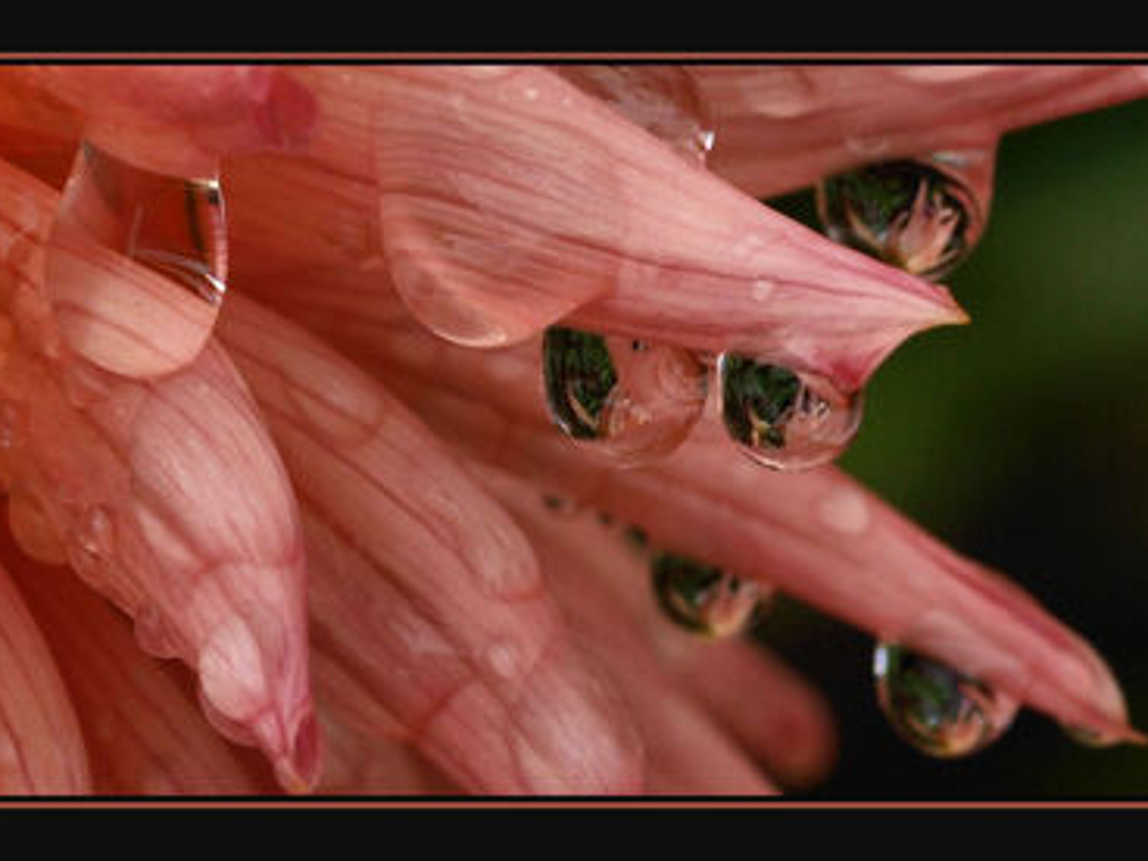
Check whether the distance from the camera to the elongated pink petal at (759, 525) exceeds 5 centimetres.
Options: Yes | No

Yes

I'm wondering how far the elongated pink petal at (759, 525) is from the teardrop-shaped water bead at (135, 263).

2.0 centimetres

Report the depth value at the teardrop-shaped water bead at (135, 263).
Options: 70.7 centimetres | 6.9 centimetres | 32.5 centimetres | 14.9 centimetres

6.9 centimetres

